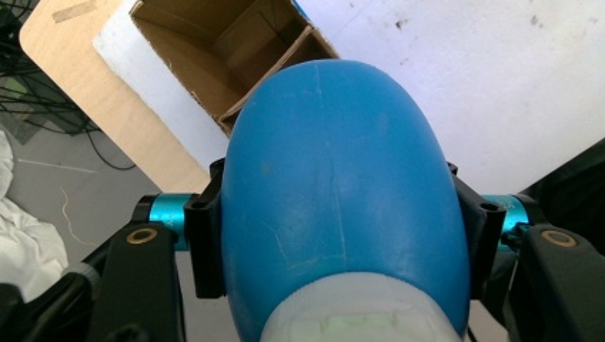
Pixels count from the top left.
(1) Depth estimate for point [550, 184], please. Give it in centimeters.
Solution: 46.4
(2) Does the gap between the lens and point [213, 103] exceed 10 centimetres? (Y/N)
Solution: Y
(3) Depth reading at point [209, 204]? Give it in centimeters.
Solution: 8.2
